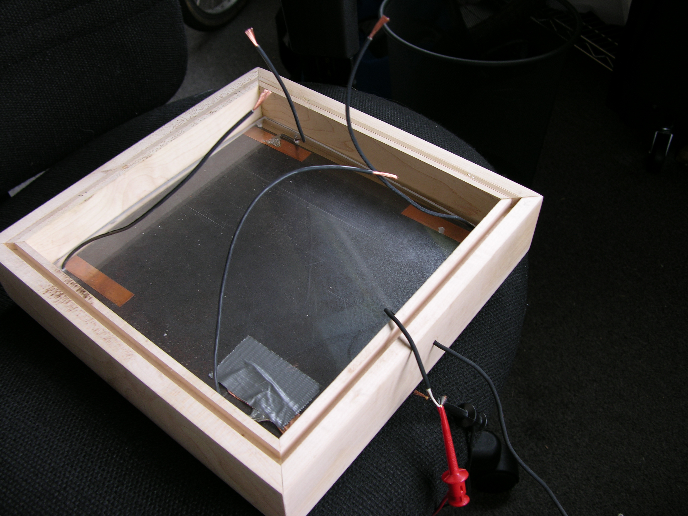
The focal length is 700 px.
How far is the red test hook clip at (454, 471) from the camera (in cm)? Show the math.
Edges: (443, 406), (449, 503)
Real span ≈ 5.5 cm
Span in the image = √((449 − 443)² + (503 − 406)²) = 97 px
Distance = focal length × real span ÷ span in the image = 700 × 5.5 ÷ 97 = 39.7 cm
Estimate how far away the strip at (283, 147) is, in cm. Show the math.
Edges: (248, 130), (306, 157)
Real span ≈ 5.6 cm
Span in the image = √((306 − 248)² + (157 − 130)²) = 64 px
Distance = focal length × real span ÷ span in the image = 700 × 5.6 ÷ 64 = 61.2 cm
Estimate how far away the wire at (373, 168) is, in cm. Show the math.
Edges: (368, 38), (471, 229)
Real span ≈ 15.4 cm
Span in the image = √((471 − 368)² + (229 − 38)²) = 217 px
Distance = focal length × real span ÷ span in the image = 700 × 15.4 ÷ 217 = 49.7 cm
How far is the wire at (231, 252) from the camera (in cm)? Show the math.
Edges: (393, 175), (217, 392)
Real span ≈ 18.6 cm
Span in the image = √((393 − 217)² + (392 − 175)²) = 279 px
Distance = focal length × real span ÷ span in the image = 700 × 18.6 ÷ 279 = 46.7 cm
